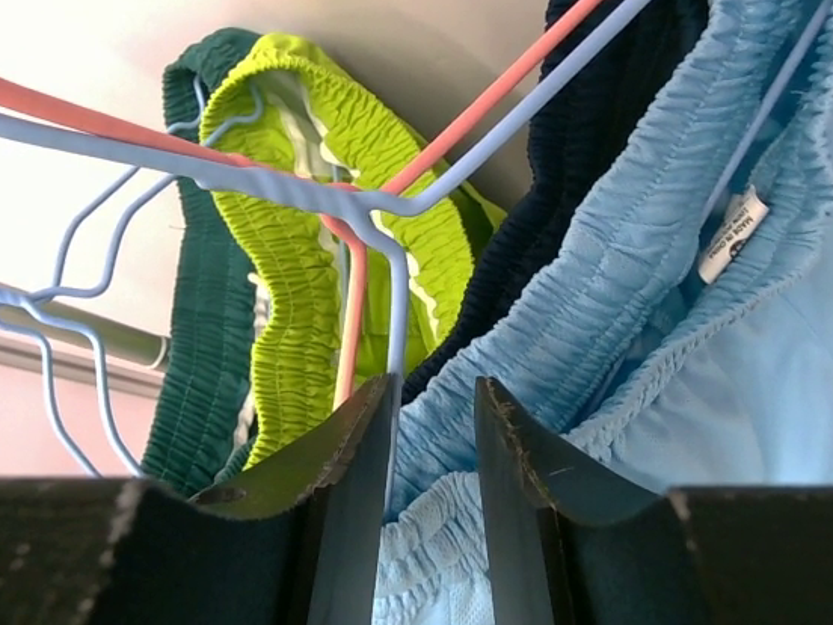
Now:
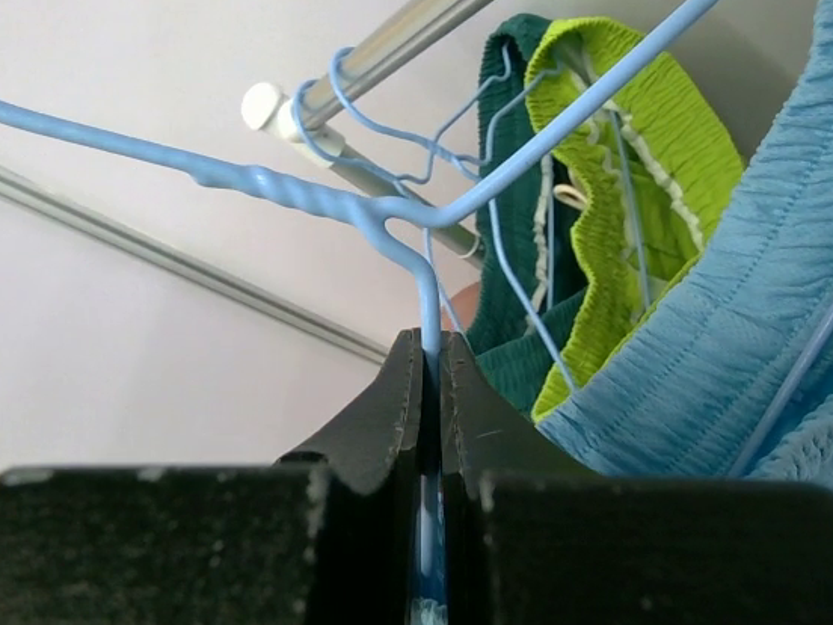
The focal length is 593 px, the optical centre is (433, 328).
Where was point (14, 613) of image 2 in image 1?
on the gripper
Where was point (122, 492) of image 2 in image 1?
on the gripper
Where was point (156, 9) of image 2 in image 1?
out of view
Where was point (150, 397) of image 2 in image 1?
out of view
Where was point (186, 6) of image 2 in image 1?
out of view
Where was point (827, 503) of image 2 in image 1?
on the gripper
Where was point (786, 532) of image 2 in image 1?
on the gripper
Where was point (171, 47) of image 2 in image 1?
out of view
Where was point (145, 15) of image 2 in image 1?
out of view
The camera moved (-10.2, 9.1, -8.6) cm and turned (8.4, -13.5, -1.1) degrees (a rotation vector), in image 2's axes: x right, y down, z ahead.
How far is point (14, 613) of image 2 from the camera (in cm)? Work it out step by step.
In image 1: it moves with the camera, so can't triangulate
Depth ≈ 3.0 cm
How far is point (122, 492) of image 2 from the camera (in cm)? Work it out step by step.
In image 1: it moves with the camera, so can't triangulate
Depth ≈ 3.5 cm
